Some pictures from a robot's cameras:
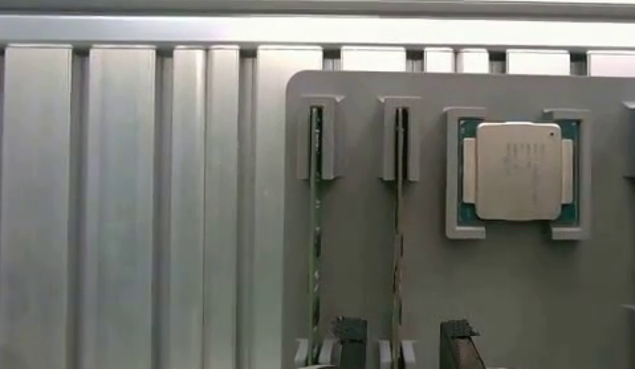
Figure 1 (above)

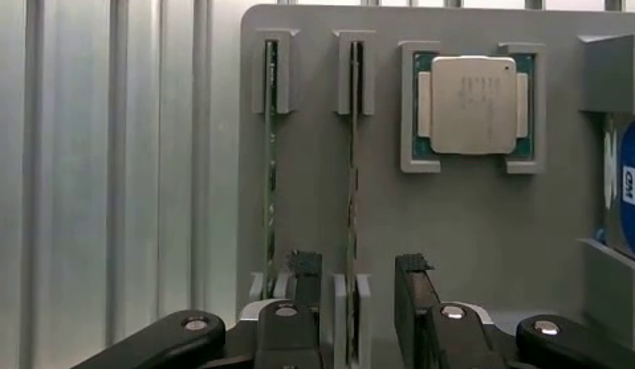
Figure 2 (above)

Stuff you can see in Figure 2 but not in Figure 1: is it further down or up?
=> down
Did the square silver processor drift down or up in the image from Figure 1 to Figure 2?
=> up
